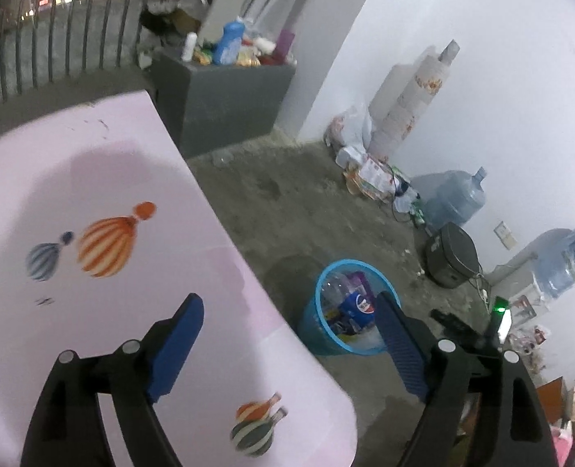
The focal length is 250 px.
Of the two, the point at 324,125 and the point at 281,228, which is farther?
the point at 324,125

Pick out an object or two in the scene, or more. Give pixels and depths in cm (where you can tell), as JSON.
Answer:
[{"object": "railing", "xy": [42, 52]}, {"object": "pink table", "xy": [83, 175], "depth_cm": 21.3}, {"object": "grey cabinet", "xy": [227, 93], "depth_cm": 83.7}]

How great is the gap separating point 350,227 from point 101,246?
3.221 feet

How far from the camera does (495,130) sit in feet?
3.102

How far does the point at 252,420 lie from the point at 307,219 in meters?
0.880

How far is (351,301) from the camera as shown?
0.540 metres

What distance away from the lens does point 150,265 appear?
19.4 centimetres

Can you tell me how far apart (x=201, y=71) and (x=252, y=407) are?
2.891 feet

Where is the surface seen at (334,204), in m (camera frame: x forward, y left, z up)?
(1.119, -0.213, 0.131)

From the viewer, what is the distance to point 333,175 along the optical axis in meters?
1.254

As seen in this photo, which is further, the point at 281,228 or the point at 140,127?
the point at 281,228

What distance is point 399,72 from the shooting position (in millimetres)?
1204

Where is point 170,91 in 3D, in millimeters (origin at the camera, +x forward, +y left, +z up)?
(761, 439, 528)

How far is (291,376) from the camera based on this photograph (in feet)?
0.612

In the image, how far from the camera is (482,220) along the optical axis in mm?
1192

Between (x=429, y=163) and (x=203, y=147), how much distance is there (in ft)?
4.134

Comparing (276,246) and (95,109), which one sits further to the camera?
(276,246)

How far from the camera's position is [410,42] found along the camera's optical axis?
3.471 ft
